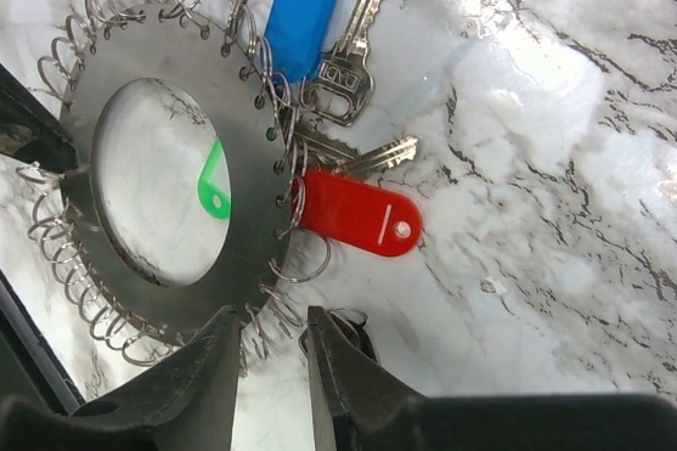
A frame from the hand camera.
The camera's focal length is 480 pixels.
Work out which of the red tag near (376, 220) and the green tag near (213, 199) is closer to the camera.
That's the red tag.

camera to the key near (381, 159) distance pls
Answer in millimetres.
Its depth is about 157 mm.

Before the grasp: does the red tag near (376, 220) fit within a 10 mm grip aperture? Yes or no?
No

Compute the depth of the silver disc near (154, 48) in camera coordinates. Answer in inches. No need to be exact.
It's roughly 7 in from the lens.

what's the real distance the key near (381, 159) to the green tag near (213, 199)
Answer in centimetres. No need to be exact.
approx 7 cm

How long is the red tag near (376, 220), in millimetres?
41 mm, roughly.

